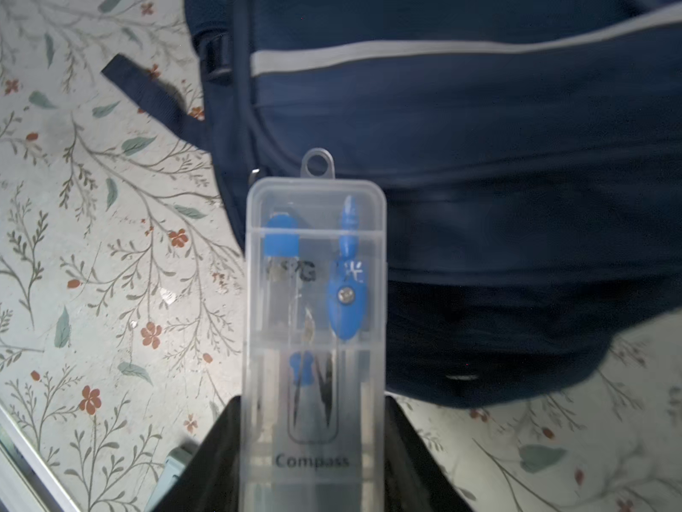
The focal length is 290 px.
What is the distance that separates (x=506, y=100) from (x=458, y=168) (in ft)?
0.10

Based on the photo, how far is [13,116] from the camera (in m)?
0.23

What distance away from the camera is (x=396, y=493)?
63mm

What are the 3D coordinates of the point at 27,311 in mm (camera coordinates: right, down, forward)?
(-254, 42, 210)

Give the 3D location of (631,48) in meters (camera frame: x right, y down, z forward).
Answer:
(0.112, -0.075, 0.121)

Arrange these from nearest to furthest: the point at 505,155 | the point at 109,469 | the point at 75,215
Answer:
the point at 505,155 → the point at 109,469 → the point at 75,215

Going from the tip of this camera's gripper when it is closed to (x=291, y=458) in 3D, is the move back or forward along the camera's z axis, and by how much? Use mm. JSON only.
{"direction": "back", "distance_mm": 27}

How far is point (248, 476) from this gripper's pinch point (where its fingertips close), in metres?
0.03

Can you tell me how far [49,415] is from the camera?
0.661ft

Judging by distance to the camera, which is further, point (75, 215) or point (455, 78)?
point (75, 215)

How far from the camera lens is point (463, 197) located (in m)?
0.12

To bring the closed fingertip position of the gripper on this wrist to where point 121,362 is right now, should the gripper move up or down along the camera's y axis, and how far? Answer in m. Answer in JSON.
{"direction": "down", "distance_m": 0.029}

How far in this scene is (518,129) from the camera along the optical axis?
0.387 feet

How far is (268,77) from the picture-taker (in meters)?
0.12

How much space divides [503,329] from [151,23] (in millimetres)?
357

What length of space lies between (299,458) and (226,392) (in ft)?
0.56

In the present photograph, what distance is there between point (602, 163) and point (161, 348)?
0.905ft

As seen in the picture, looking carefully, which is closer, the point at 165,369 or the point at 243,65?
the point at 243,65

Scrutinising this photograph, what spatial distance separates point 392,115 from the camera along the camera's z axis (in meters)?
0.12

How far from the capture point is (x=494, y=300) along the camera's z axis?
0.469 feet

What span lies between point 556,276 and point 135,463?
28.4cm

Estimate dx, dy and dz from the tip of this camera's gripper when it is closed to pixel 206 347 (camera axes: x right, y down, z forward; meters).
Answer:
(-0.094, 0.017, 0.119)

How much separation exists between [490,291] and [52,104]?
37.0cm

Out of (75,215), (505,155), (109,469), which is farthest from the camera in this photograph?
(75,215)

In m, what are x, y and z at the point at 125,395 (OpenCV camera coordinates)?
(-0.165, 0.100, 0.207)

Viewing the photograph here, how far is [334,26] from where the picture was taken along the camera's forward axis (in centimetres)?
12.3
